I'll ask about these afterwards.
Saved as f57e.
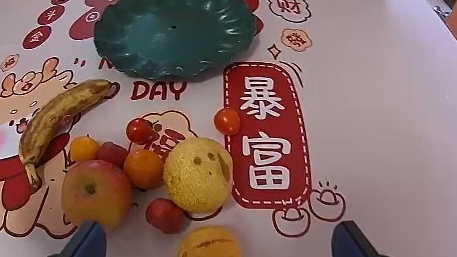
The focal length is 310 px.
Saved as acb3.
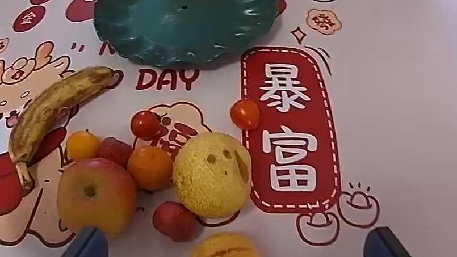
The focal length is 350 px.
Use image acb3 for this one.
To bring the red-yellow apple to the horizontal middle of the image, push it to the right.
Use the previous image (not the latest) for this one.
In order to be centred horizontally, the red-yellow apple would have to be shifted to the right.
